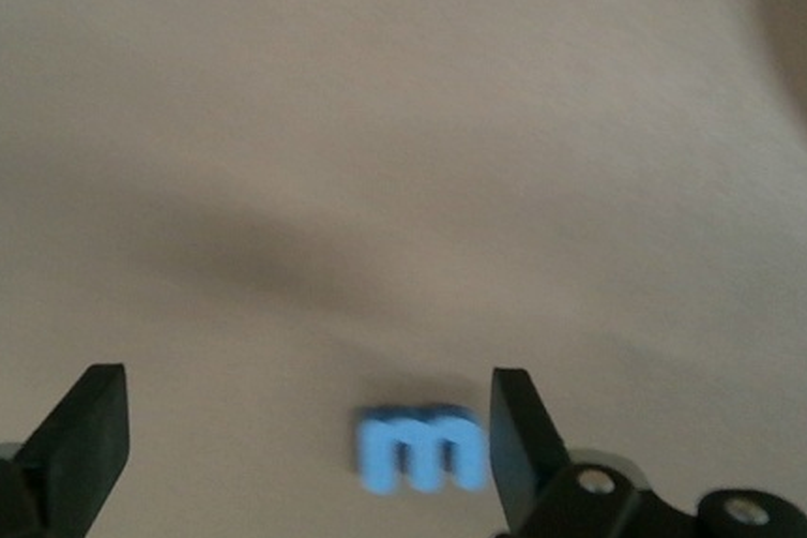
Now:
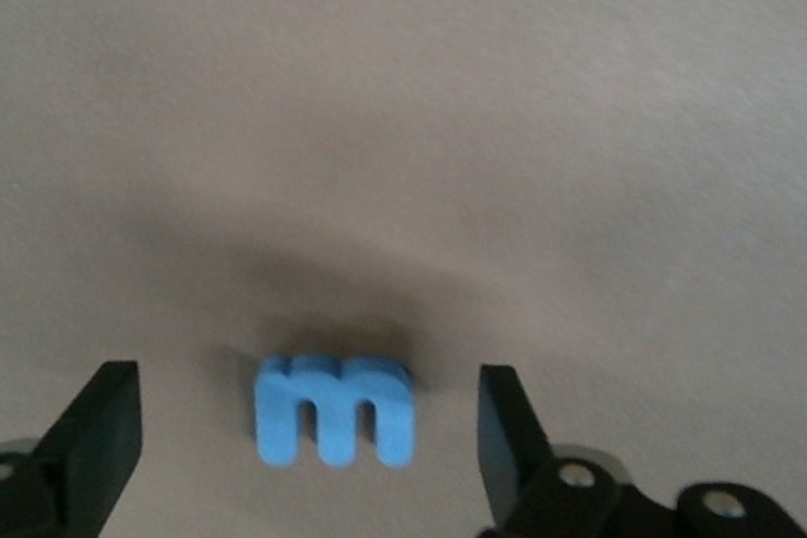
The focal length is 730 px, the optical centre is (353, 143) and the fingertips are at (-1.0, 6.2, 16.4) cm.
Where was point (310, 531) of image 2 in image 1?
out of view
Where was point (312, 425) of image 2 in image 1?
[404, 460]
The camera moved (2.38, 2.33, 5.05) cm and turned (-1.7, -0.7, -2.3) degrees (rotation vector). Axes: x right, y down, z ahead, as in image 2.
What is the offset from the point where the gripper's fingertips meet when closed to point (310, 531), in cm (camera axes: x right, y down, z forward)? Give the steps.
Same point in image 1: out of view, so can't triangulate
Depth ≈ 18.2 cm
Right of the camera = (x − centre x) × depth ÷ focal length = (310 − 353) × 18.2 ÷ 730 = -1.1 cm
Down from the camera = (y − centre y) × depth ÷ focal length = (531 − 143) × 18.2 ÷ 730 = 9.7 cm
From the fingertips = (right, down, depth) − fingertips = (-1.1, 9.7, 18.2) − (-1.0, 6.2, 16.4) = (-0.1, 3.5, 1.8) cm
Between the fingers? no
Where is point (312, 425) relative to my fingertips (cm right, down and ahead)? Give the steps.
Same point in image 1: (404, 460)
Lens distortion: small
Without the rotation = (404, 460) rotated by (1.7, 0.7, 2.3) degrees = (400, 437)
Shift in x = 400 − 312 = 88 px
Pixels from centre = 400 − 353 = 47 px
Depth = (focal length × move right − pixels from centre × move ahead) ÷ shift = (730 × 2.38 − 47 × 5.05) ÷ 88 = (1737.4 − 237.35) ÷ 88 = 1500.05 ÷ 88 = 17.0 cm
Right of the camera = (x − centre x) × depth ÷ focal length = (312 − 353) × 17.0 ÷ 730 = -1.0 cm
Down from the camera = (y − centre y) × depth ÷ focal length = (425 − 143) × 17.0 ÷ 730 = 6.6 cm
From the fingertips = (right, down, depth) − fingertips = (-1.0, 6.6, 17.0) − (-1.0, 6.2, 16.4) = (0.0, 0.4, 0.6) cm
Between the fingers? maybe
